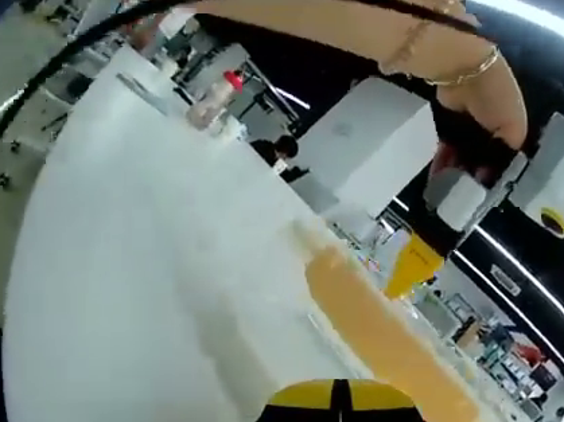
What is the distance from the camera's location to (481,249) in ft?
12.862

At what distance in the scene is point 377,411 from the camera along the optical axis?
0.068m

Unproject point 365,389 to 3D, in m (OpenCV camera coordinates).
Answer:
(0.028, 0.064, 0.084)

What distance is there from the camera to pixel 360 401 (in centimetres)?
7.6

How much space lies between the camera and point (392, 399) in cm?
7.4

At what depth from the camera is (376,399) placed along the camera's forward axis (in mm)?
76

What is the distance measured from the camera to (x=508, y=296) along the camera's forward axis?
3632mm

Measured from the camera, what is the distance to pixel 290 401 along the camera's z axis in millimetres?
79

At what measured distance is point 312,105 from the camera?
4.649 m

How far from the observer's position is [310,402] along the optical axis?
7.7 centimetres
